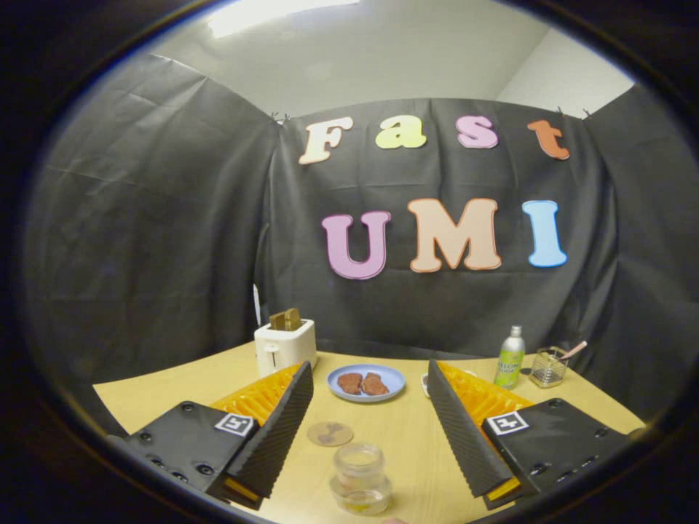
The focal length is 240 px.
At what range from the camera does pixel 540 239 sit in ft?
2.098

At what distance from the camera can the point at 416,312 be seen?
2.728 feet

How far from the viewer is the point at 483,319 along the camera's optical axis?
0.722 m

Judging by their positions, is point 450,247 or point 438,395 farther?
point 450,247

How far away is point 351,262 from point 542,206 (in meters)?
0.794

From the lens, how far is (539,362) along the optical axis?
40.8 centimetres

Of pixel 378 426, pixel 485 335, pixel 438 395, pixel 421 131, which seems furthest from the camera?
pixel 421 131

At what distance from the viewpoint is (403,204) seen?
2.819 ft

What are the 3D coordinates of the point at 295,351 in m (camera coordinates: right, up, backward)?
(-0.138, -0.252, -0.541)

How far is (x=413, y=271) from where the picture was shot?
33.03 inches

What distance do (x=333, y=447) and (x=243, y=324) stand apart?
0.810 metres

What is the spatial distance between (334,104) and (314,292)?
1.277m

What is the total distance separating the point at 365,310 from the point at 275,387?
827mm

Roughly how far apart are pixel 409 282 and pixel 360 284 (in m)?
0.192

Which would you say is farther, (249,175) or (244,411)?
(249,175)

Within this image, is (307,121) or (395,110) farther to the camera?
(307,121)

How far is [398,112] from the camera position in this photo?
889 millimetres

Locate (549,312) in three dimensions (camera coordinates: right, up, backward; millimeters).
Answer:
(690, -198, -595)

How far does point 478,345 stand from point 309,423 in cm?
66.0

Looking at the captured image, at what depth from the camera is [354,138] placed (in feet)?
3.174

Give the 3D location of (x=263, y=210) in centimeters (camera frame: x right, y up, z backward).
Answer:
(-44.3, 29.9, -113.6)

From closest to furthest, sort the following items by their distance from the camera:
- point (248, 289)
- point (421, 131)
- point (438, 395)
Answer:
point (438, 395)
point (421, 131)
point (248, 289)

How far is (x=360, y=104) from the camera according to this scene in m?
0.983
